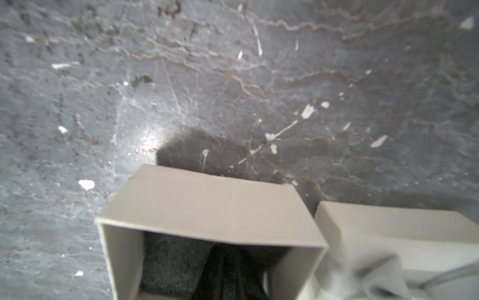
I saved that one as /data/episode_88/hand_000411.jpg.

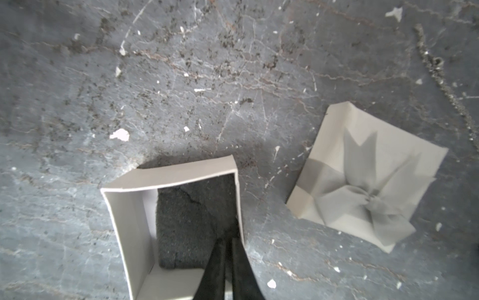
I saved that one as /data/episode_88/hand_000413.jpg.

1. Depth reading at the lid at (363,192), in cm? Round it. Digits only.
10
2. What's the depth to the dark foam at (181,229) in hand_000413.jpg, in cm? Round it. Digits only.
12
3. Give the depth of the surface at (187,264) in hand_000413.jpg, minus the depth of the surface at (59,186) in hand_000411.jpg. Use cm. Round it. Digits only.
3
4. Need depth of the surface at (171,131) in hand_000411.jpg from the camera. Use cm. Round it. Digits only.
8
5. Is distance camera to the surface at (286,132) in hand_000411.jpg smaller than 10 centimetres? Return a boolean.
True
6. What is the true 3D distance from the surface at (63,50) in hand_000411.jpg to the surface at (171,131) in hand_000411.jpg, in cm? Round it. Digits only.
5
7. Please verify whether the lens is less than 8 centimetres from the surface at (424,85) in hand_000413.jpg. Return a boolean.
False
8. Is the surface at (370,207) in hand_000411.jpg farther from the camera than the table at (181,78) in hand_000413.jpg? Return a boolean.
False
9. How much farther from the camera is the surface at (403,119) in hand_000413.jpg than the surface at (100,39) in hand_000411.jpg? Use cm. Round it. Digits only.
6
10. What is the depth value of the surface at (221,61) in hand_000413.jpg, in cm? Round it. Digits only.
11
